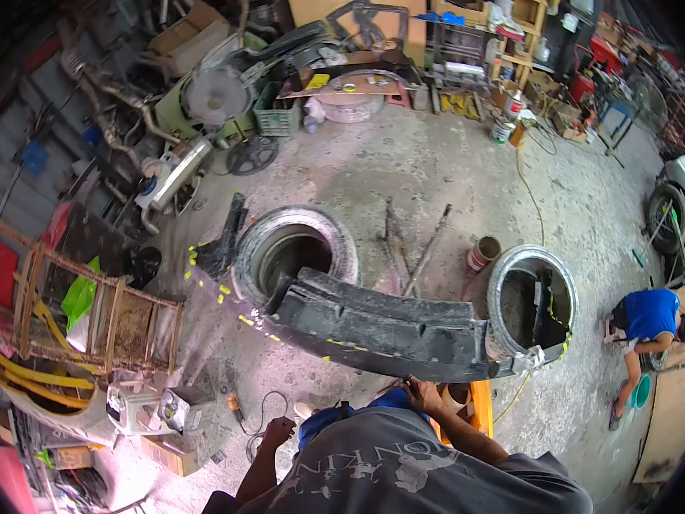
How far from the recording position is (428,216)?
5.559 ft

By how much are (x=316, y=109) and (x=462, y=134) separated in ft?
4.319

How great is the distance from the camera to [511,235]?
5.177 ft

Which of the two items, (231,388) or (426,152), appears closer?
(231,388)

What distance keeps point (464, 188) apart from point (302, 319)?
1.507m

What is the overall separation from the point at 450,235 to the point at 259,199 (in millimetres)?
1418

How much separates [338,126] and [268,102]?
2.307 ft

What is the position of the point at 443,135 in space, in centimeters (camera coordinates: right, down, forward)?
(89.2, -105.7, 199.9)

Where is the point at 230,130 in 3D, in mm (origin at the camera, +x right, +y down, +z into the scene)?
(-1043, -1190, 2095)

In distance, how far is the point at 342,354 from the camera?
78.0cm

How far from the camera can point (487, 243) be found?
1.503 meters

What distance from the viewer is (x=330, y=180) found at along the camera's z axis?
1.897 meters

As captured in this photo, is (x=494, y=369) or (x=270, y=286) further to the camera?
(x=270, y=286)

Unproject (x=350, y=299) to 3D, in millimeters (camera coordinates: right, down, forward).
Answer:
(31, 171, 1048)

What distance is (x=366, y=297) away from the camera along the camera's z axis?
1.035 meters

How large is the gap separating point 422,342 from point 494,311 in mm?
362

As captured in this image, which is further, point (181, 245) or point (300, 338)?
point (181, 245)

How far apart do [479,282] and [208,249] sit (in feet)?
4.291

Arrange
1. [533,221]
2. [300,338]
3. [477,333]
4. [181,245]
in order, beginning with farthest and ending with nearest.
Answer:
[181,245] > [533,221] > [477,333] > [300,338]

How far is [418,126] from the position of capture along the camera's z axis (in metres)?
2.041

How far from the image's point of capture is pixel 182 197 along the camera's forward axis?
1.969m

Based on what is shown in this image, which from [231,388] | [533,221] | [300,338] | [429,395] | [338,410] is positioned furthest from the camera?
[533,221]

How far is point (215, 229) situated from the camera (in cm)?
193.3
